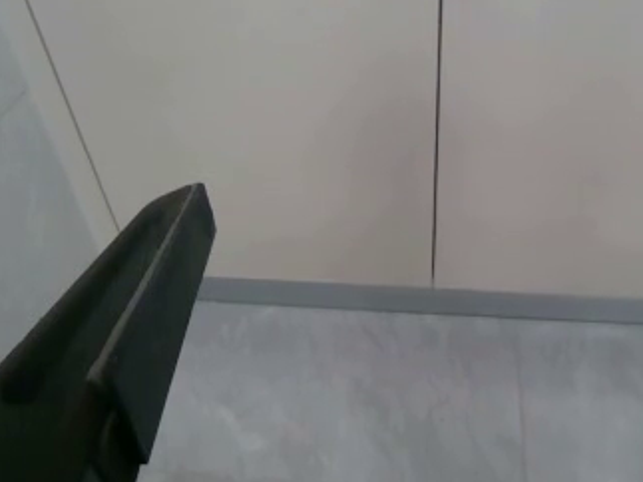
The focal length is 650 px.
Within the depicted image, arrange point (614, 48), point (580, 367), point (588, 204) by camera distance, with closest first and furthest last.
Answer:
point (614, 48)
point (588, 204)
point (580, 367)

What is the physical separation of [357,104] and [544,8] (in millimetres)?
217

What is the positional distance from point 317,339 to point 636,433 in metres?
0.473

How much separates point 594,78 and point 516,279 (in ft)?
1.011

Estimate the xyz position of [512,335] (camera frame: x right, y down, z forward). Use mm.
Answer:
(293, 143, 955)

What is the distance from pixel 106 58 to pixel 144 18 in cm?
7.3

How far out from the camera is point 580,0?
57.0cm

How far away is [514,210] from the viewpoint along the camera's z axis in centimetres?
75.6

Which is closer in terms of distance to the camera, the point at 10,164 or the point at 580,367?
the point at 10,164

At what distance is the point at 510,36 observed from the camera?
0.608m

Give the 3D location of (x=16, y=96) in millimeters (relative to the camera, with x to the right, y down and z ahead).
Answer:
(-327, -158, 748)

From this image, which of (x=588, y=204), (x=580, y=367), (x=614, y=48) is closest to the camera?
(x=614, y=48)

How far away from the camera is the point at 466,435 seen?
0.856m

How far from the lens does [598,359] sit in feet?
2.967

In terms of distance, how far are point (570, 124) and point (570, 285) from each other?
258 millimetres

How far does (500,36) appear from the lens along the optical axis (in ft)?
2.003

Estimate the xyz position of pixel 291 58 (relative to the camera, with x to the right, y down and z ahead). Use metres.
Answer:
(-0.027, -0.189, 0.673)

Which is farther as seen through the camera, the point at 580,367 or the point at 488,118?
the point at 580,367

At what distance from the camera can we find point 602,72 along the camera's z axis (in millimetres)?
613

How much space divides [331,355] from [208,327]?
20.3 centimetres

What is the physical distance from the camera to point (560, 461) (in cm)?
80.9

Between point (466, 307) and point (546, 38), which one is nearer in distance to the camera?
point (546, 38)

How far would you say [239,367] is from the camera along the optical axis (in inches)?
38.59
